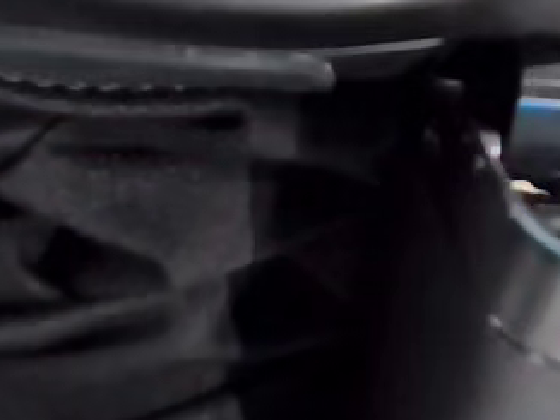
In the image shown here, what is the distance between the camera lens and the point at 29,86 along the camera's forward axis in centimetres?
6.3

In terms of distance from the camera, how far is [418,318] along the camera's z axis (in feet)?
0.198

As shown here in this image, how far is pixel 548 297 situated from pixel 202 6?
4.3 centimetres

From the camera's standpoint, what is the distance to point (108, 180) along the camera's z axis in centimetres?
6.7

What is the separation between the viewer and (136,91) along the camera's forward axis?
63mm

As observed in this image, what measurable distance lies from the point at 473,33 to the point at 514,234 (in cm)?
2.3

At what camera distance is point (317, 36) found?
56 mm

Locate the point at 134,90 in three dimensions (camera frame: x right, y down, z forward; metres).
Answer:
(-0.018, -0.015, 0.063)

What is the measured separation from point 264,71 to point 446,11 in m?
0.020

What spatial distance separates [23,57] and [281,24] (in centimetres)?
3.0

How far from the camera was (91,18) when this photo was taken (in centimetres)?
5.5

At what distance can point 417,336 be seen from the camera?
0.061 metres

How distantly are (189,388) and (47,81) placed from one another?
0.048 metres

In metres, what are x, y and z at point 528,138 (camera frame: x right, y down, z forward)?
(0.025, -0.007, 0.052)

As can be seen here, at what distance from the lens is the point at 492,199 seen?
49mm

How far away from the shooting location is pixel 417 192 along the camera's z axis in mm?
62

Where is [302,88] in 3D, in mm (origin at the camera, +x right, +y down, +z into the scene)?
(3, -15, 63)
